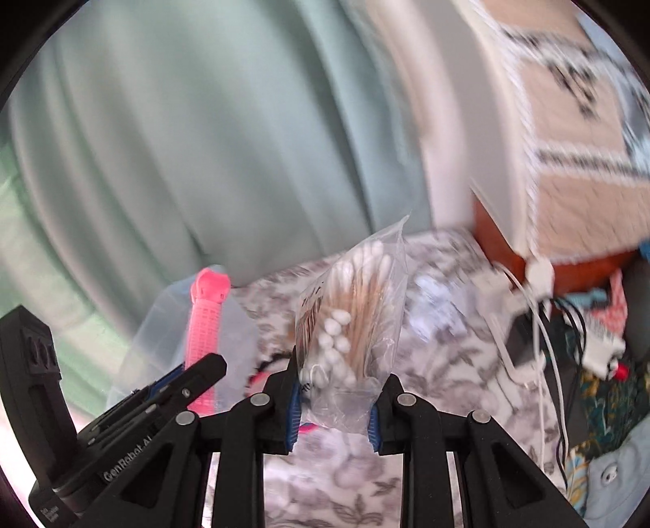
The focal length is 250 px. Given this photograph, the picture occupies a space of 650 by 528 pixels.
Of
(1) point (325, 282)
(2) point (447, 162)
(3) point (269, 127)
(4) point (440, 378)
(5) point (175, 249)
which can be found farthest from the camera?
(5) point (175, 249)

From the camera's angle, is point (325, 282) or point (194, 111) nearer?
point (325, 282)

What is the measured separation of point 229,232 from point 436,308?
16.36 inches

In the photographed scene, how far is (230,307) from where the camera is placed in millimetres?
406

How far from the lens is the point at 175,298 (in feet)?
1.495

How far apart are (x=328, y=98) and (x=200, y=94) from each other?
0.686ft

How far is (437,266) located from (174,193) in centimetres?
51.6

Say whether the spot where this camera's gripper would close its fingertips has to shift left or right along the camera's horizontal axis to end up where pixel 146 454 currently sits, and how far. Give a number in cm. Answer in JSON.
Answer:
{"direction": "left", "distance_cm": 5.3}

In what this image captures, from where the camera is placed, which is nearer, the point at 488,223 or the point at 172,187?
the point at 488,223

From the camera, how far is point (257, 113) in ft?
1.004

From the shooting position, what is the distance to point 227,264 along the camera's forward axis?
1.867ft

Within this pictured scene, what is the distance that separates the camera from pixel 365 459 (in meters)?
0.247

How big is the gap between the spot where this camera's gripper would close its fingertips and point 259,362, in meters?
0.338

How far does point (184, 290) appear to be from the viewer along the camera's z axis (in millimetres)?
442

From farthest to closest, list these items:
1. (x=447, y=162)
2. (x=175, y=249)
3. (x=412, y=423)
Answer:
(x=175, y=249)
(x=447, y=162)
(x=412, y=423)

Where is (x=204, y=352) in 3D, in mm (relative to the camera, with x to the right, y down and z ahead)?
(-89, 47, 159)

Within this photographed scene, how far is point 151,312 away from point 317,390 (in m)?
0.489

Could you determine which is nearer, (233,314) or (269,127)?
(269,127)

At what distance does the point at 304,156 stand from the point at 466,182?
304mm

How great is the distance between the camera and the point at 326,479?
243 millimetres

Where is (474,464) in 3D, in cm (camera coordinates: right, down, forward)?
(4.2, 5.1, 4.9)

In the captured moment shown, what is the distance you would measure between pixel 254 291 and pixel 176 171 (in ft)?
1.110

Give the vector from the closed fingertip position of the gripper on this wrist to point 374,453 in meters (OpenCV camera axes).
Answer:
(0.054, 0.165, 0.120)

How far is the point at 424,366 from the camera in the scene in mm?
307

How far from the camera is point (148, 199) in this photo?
400 mm

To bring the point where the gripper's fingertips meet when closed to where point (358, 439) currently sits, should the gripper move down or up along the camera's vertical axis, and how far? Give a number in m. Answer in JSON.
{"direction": "down", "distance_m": 0.156}

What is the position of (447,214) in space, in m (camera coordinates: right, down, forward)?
(0.244, -0.149, 0.463)
